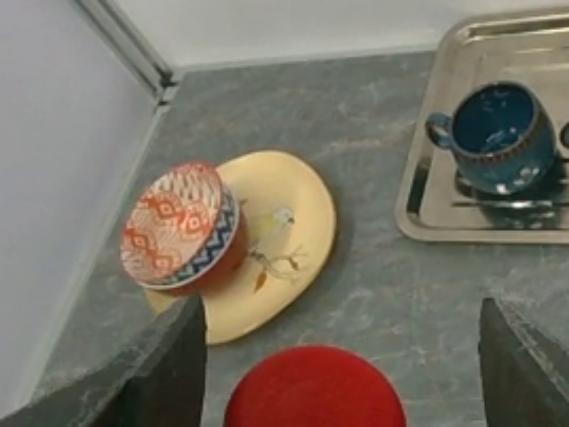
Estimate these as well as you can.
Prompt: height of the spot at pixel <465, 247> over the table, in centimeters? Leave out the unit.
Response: 0.0

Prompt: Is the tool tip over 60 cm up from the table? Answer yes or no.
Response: No

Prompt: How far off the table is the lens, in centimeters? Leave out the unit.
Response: 56.6

